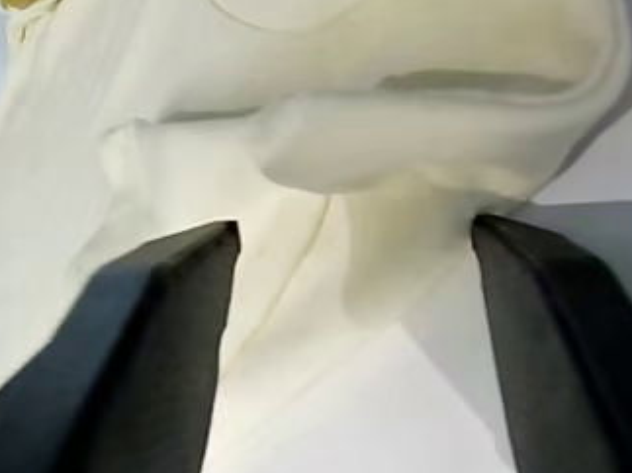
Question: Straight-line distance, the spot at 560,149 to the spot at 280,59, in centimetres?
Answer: ~8.2 cm

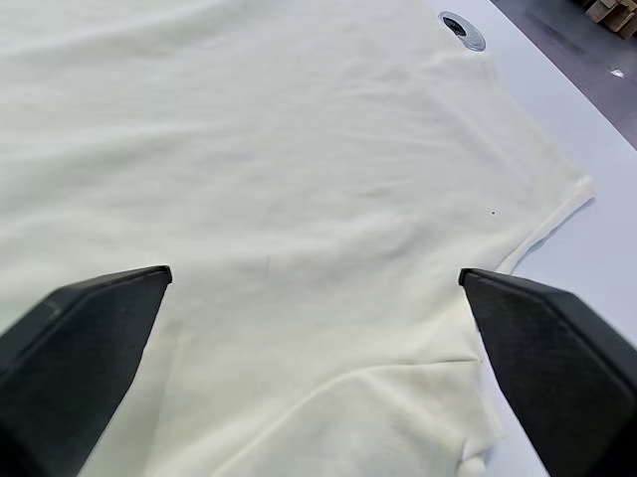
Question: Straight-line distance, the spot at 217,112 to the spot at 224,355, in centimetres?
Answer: ~11.8 cm

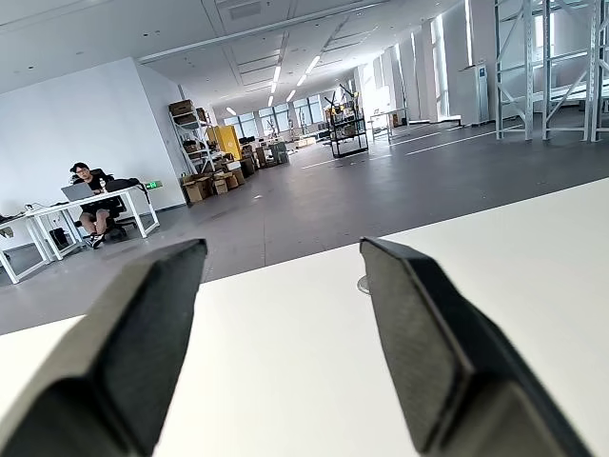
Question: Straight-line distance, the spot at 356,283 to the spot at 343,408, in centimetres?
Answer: ~21.6 cm

